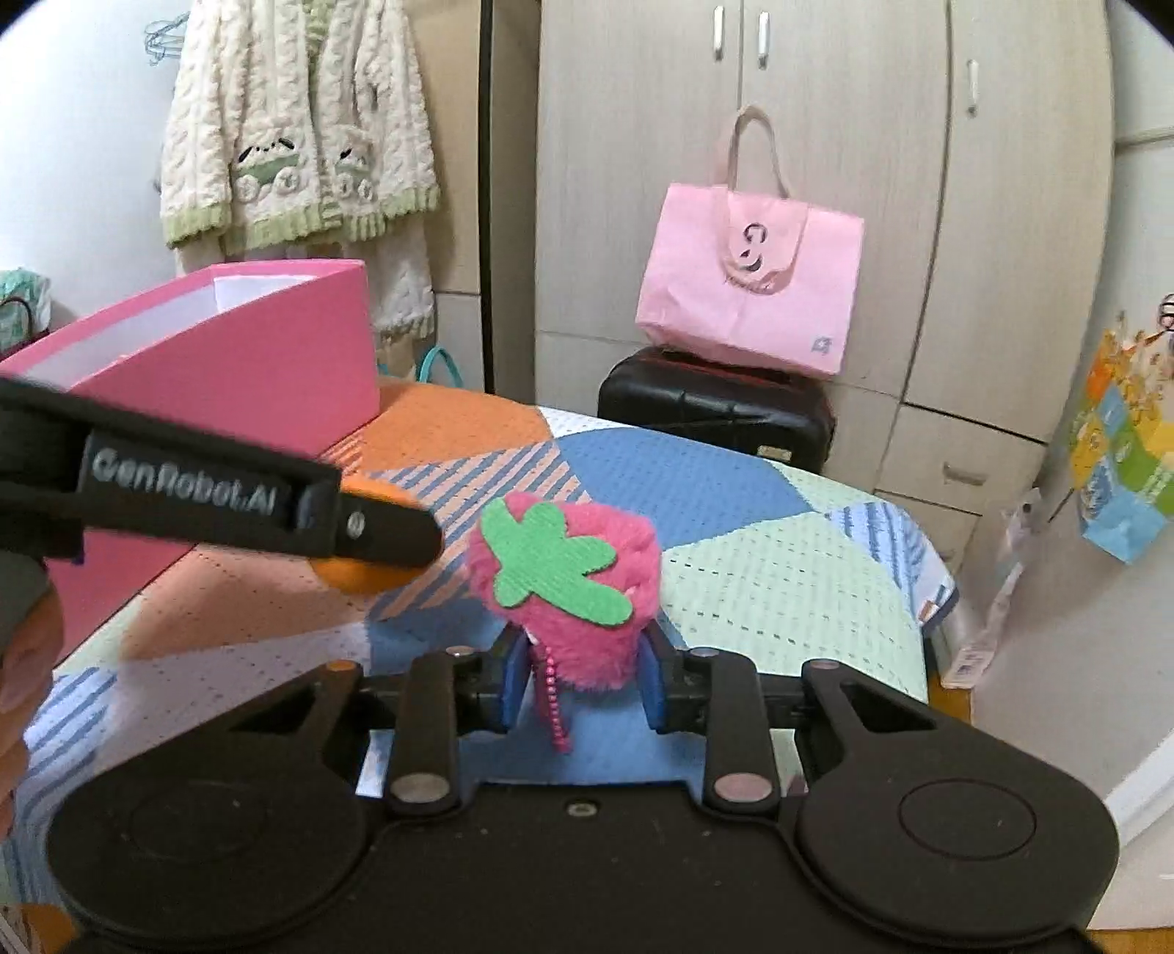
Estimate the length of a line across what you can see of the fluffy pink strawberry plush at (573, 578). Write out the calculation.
Real span ~ 5.8 cm
Edge pixels: (527, 493), (629, 680)
Apparent span = sqrt((629 - 527)**2 + (680 - 493)**2) = 213 px
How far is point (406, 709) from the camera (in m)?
0.075
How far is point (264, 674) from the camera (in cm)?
18.0
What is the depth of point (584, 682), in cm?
13.5
